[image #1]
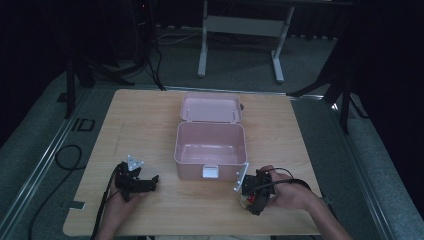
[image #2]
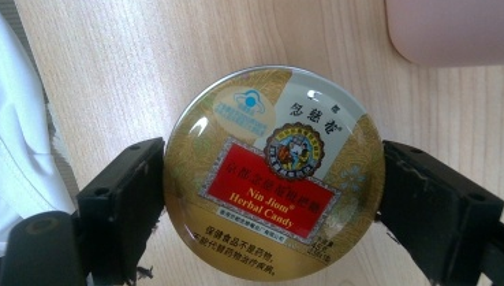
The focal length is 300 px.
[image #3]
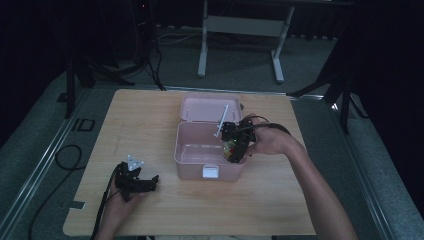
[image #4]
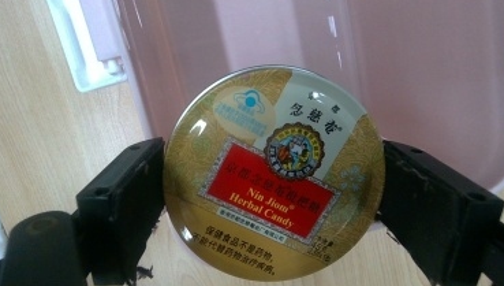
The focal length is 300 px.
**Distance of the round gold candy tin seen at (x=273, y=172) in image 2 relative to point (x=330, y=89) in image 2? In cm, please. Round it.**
3

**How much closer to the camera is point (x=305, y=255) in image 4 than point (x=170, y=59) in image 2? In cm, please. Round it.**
5

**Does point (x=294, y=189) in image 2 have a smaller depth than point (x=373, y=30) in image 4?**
yes

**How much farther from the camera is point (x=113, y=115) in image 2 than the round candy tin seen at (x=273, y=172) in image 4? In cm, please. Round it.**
6

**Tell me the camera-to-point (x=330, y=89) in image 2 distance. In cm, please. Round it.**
8

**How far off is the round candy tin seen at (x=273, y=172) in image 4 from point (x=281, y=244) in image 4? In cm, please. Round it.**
2

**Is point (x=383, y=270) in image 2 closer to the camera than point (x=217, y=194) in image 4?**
no

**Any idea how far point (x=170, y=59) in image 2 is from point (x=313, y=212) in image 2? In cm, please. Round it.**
10

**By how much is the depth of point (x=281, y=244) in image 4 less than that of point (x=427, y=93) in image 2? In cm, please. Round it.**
7

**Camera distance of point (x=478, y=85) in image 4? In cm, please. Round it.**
14

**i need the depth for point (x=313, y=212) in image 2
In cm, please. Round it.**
9

